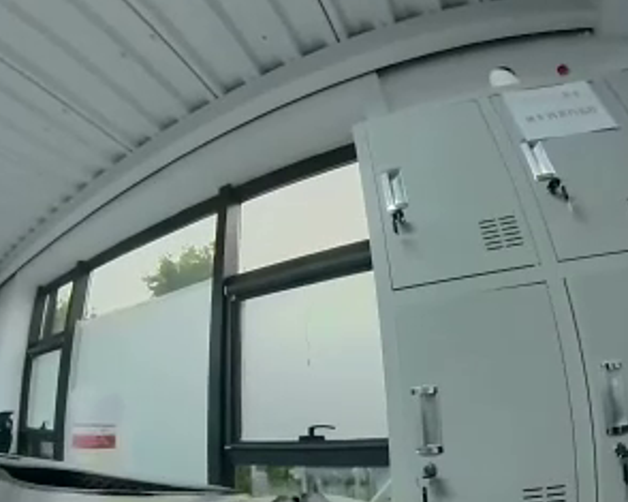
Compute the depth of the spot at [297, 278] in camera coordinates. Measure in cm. 153.4 cm
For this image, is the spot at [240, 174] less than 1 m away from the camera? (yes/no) No
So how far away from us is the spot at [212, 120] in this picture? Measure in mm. 1764 mm
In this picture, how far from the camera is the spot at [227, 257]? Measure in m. 1.781 m
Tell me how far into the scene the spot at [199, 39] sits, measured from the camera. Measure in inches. 60.5 in
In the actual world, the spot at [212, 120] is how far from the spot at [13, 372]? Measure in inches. 119.6 in
